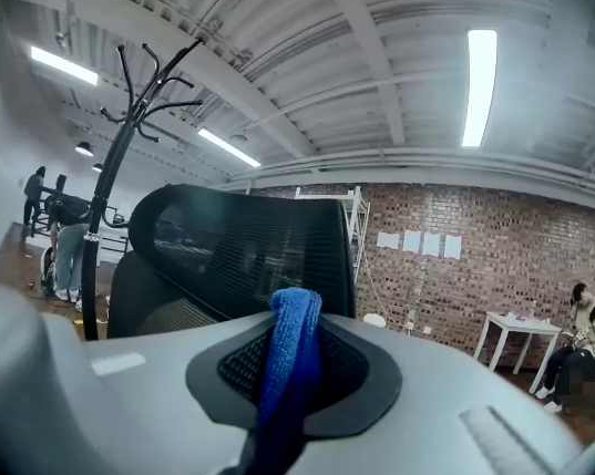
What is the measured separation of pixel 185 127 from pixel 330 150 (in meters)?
2.974

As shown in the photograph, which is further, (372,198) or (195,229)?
(372,198)

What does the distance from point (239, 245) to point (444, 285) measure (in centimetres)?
257.9

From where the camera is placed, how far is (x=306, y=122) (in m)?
2.290

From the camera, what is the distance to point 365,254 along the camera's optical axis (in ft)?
7.931

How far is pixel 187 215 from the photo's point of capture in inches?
7.61

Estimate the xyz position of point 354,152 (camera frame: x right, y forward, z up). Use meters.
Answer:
(0.837, 2.235, 1.257)

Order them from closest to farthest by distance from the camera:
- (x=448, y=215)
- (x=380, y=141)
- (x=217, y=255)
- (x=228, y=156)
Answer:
(x=217, y=255) → (x=448, y=215) → (x=380, y=141) → (x=228, y=156)

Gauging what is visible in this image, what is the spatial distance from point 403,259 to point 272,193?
3080mm

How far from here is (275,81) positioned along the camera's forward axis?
158.5cm

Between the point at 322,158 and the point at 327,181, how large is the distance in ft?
1.671

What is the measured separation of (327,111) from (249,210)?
8.322ft

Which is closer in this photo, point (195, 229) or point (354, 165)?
point (195, 229)

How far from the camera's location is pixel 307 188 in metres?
3.304

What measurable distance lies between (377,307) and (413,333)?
2.071 feet

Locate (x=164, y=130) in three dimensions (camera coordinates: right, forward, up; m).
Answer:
(-2.746, 2.527, 2.179)

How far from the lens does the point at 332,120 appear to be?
6.931 feet

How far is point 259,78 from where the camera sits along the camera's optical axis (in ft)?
5.086

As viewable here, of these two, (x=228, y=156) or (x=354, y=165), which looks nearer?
(x=354, y=165)

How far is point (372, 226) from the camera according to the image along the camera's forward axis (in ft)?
7.909

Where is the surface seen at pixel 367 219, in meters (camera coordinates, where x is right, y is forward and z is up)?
(1.075, 2.461, 0.268)

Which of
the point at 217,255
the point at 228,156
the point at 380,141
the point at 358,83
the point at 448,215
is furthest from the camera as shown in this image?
the point at 228,156

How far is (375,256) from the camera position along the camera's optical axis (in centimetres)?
232.1
